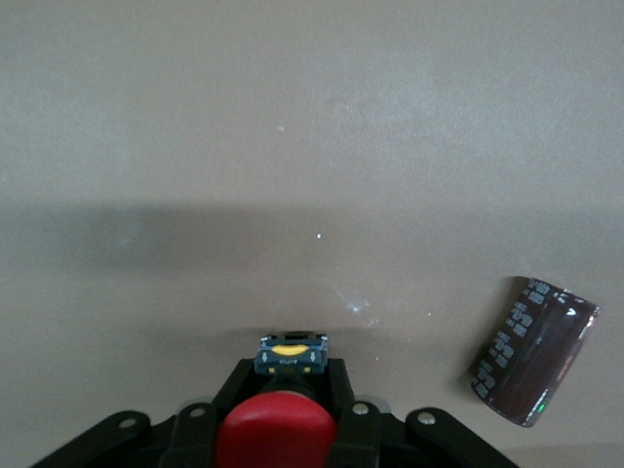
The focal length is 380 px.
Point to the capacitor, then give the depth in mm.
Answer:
[534, 351], 162 mm

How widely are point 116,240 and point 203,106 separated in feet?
0.236

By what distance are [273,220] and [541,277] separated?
132 mm

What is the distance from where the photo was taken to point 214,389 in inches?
7.23

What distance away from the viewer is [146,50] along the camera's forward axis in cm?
16.0

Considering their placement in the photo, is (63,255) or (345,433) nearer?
(345,433)

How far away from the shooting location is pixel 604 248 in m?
0.180

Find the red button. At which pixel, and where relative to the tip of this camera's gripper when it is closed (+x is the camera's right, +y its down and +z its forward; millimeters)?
(275,434), offset (-1, -7, -59)

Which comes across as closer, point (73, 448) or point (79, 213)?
point (73, 448)

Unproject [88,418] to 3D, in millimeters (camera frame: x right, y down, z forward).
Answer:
(-111, 88, 183)

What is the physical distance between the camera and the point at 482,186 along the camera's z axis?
0.174m

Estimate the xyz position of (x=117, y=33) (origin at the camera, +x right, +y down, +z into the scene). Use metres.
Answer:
(-0.083, -0.086, 0.158)

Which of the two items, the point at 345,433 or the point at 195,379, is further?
the point at 195,379

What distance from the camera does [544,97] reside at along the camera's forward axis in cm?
16.9

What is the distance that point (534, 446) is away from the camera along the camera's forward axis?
0.642ft

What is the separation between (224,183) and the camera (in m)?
0.169

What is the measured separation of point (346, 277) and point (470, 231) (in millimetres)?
62

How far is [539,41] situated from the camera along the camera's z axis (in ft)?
0.541

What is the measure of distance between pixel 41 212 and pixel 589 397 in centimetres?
28.1
